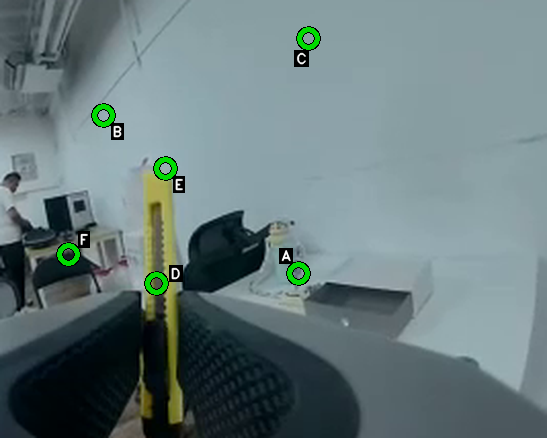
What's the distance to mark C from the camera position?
Somewhere near 1.06 m.

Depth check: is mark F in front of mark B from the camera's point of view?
yes

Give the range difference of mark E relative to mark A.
0.96 m, approximately.

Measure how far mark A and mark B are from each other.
~2.66 m

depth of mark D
Close to 0.12 m.

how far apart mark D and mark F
Around 2.30 m.

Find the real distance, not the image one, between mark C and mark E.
It comes to 1.37 m.

